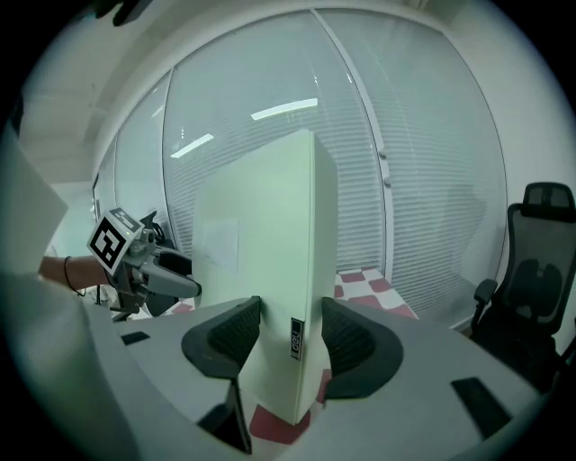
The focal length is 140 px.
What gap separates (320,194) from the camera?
0.105 m

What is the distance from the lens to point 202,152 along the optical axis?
54.9 centimetres

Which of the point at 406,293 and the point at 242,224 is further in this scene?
the point at 406,293

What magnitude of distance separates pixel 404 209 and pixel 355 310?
0.570 metres

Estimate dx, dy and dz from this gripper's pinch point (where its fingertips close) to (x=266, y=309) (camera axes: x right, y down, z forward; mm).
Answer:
(-13, 17, 3)

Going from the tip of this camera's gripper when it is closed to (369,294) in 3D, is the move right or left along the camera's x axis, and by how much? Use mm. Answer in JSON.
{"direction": "right", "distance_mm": 245}

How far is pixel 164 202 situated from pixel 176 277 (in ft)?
2.582

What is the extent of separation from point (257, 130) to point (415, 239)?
81.2 cm

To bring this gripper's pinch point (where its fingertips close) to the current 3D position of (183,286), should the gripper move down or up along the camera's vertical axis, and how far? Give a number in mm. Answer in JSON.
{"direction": "down", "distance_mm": 29}

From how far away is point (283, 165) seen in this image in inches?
4.31

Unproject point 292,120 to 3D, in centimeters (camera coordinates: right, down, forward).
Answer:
(1.4, -44.7, 46.5)

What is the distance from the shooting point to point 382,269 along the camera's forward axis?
50.8cm

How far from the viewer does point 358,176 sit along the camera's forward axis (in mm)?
467

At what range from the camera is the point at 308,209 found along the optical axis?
0.327ft

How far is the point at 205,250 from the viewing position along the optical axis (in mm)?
156

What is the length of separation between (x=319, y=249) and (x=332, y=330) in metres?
0.062

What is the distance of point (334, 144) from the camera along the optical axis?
1.509 ft

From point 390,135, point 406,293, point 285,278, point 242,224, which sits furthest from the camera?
point 406,293

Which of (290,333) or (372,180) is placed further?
(372,180)

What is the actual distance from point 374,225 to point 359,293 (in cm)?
27.2

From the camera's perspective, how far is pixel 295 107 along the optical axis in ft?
1.479

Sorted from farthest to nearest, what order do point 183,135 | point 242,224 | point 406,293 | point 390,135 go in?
point 183,135, point 406,293, point 390,135, point 242,224

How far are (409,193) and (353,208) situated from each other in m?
0.247

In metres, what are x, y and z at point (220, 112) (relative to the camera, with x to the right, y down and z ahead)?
(-0.337, -0.571, 0.497)

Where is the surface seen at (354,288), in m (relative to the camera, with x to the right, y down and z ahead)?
(0.210, 0.190, 0.398)

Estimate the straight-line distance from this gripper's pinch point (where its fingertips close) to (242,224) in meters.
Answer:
0.072

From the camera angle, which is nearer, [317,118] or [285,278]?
[285,278]
